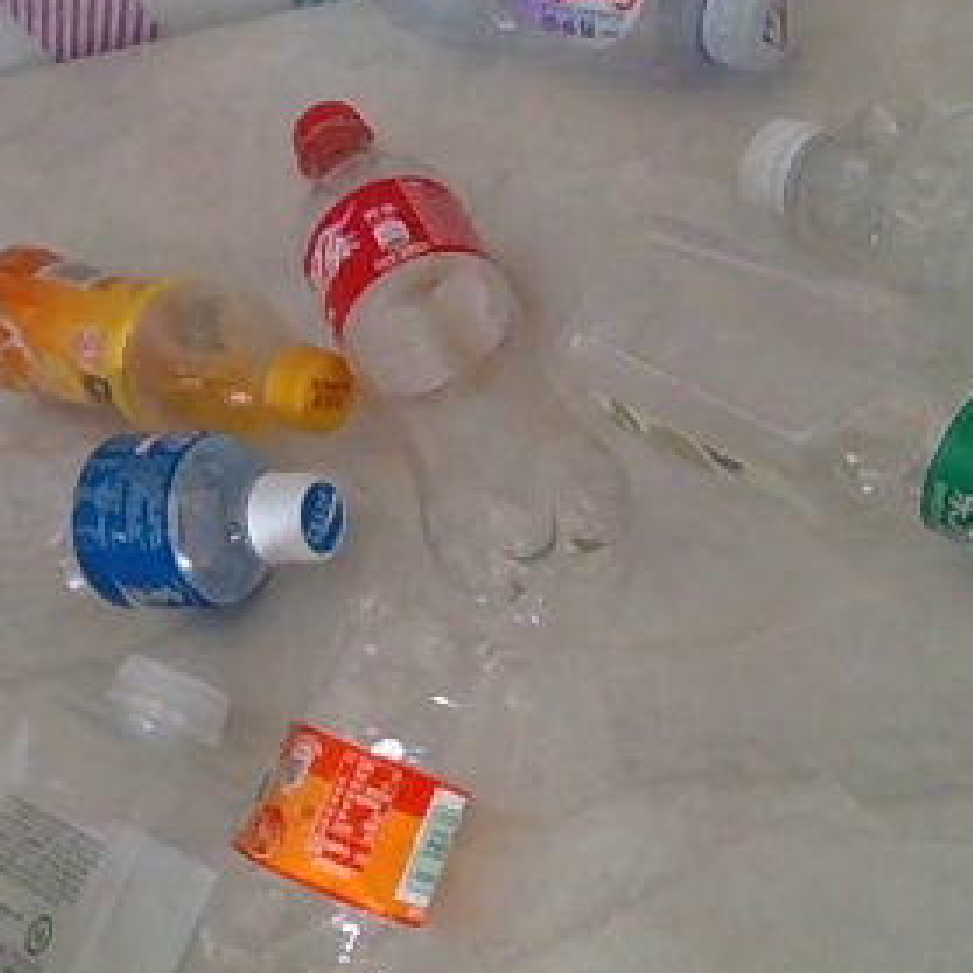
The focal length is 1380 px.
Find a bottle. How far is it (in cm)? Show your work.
Pixel: (799, 383)
Edge pixels: (836, 517), (913, 317)
Span in the image = sqrt((913 - 836)^2 + (517 - 317)^2) = 214 px
Physical span ≈ 5.5 cm
Depth = focal length * physical span / span in the image = 1380 * 5.5 / 214 = 35.5 cm
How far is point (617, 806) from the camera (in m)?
0.39
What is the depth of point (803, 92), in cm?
47.2
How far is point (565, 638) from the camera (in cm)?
42.7
